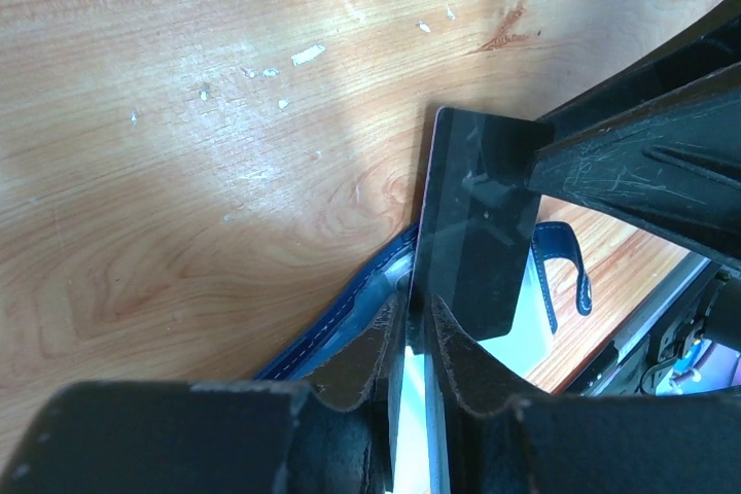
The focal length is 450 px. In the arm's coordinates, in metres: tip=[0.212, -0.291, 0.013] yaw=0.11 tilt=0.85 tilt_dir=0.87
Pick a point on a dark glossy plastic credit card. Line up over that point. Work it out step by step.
Dark glossy plastic credit card: at (478, 237)
Spot straight below the gripper: (399, 295)
Gap right in the picture ≈ 0.024 m
Gap up in the picture ≈ 0.020 m
Picture right, in the arm's axes = (cos(yaw), sin(yaw)) = (cos(0.11), sin(0.11)) = (0.994, 0.110)
Picture up, in the arm's axes = (-sin(yaw), cos(yaw)) = (-0.110, 0.994)
Move = gap right × picture right + gap up × picture up = 0.024 × (0.994, 0.110) + 0.020 × (-0.110, 0.994) = (0.022, 0.023) m
Goal = tip + move = (0.212, -0.291) + (0.022, 0.023) = (0.234, -0.268) m
Distance to move = √(0.022² + 0.023²) = 0.032 m
Lined up already (within 0.02 m)? 0.032 ≥ 0.02, so no
